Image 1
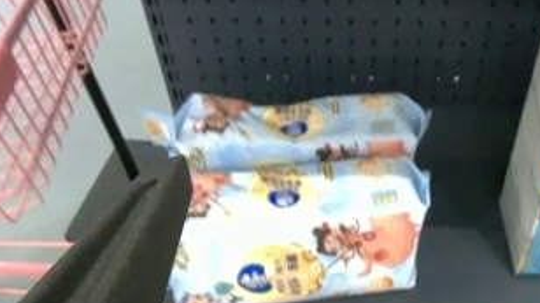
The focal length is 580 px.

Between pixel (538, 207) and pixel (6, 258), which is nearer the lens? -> pixel (538, 207)
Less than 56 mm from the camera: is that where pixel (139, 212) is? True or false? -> false
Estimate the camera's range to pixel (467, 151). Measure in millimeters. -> ~619 mm
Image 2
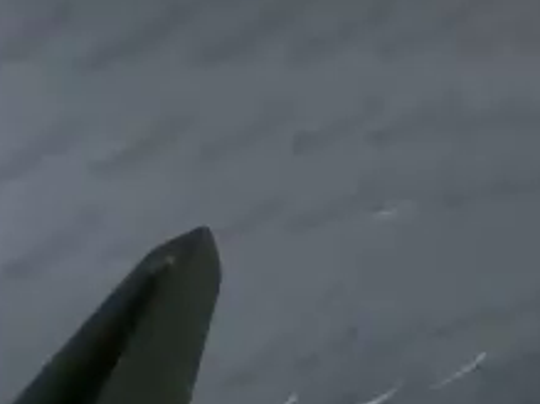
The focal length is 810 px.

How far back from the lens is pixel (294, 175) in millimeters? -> ~257 mm
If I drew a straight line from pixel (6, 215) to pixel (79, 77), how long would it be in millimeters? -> ~42 mm
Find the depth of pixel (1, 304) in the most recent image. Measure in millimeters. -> ~249 mm
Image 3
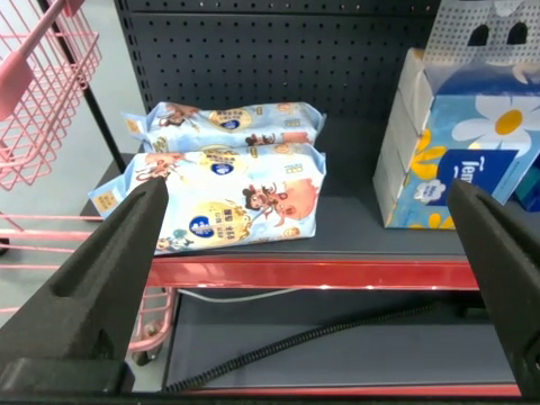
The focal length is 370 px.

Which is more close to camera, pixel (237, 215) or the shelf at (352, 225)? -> pixel (237, 215)
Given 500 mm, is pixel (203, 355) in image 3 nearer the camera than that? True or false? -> false
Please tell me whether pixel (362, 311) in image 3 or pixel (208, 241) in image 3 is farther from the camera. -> pixel (362, 311) in image 3
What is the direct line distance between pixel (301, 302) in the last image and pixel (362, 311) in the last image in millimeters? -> ~140 mm
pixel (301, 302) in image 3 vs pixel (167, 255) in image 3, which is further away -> pixel (301, 302) in image 3
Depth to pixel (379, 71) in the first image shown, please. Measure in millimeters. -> ~673 mm
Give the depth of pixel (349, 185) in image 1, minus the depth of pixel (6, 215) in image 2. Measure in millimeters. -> 222 mm
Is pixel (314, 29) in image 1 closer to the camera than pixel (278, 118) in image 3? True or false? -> false
